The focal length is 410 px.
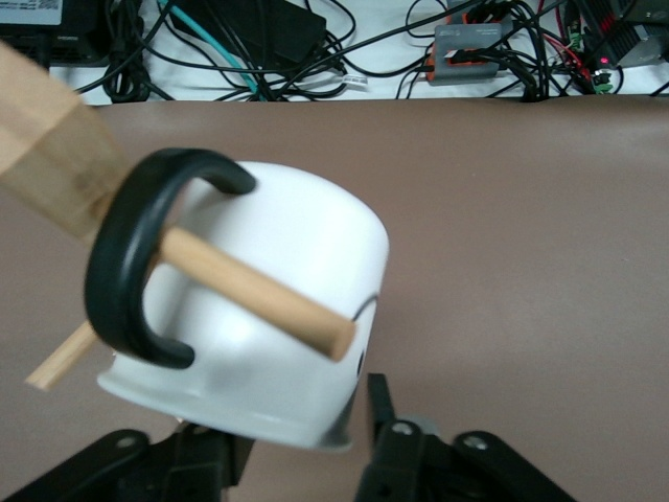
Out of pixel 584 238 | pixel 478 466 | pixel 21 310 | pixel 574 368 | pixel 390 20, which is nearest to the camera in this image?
pixel 478 466

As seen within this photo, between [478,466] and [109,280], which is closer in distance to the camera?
[109,280]

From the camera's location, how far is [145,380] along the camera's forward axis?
110 millimetres

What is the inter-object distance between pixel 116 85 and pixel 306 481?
47.1cm

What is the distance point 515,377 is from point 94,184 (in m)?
0.44

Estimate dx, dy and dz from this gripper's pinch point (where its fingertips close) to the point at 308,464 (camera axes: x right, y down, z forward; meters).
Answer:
(-0.017, 0.135, 0.215)

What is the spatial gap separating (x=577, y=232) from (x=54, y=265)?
1.925 ft

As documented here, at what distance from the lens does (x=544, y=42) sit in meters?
0.58

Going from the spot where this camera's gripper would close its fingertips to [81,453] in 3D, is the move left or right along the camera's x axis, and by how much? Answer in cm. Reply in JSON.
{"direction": "left", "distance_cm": 5.6}

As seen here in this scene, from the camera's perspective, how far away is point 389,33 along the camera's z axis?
0.54m

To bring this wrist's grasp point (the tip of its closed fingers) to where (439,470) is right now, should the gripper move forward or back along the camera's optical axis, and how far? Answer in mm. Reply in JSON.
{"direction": "back", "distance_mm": 59}

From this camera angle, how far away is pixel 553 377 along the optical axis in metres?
0.44

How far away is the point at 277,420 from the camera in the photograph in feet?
0.37

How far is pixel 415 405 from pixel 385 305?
10.5 cm

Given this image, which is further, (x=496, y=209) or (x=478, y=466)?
(x=496, y=209)

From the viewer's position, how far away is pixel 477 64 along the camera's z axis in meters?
0.53

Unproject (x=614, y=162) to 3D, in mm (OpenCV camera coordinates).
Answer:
(369, -124, 536)

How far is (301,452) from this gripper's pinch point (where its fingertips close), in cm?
25.2

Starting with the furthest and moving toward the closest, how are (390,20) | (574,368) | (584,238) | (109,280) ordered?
(390,20), (584,238), (574,368), (109,280)

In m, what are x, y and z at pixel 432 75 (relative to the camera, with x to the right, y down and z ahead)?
(0.125, -0.237, 0.532)

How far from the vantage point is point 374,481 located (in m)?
0.09

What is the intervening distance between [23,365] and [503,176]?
553mm

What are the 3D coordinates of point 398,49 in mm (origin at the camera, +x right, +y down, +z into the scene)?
(83, -281, 550)

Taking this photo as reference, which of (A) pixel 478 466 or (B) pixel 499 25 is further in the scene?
(B) pixel 499 25

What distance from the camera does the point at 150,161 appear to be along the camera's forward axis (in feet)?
0.29

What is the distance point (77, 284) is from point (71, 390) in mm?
100

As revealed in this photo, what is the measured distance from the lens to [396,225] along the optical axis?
1.528 ft
